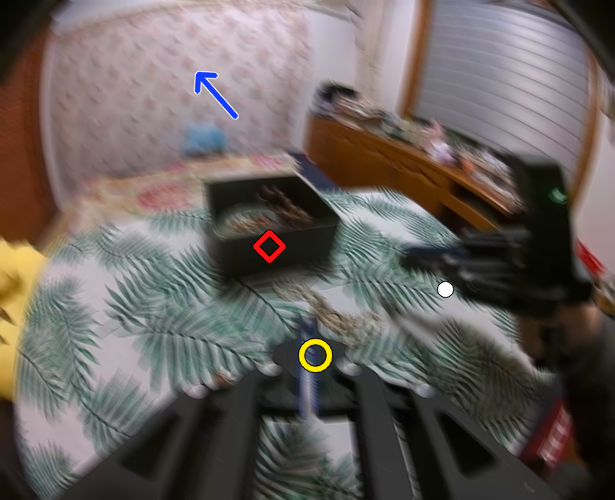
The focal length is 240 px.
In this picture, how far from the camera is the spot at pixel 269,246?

8.6 inches.

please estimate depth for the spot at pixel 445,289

10.7 inches.

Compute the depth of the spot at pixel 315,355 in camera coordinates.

3.6 inches.

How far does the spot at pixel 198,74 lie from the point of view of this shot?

50.4 inches.

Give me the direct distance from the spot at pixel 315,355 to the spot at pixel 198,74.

83.3 inches.

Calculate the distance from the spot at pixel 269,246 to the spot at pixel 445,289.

9.0 inches.

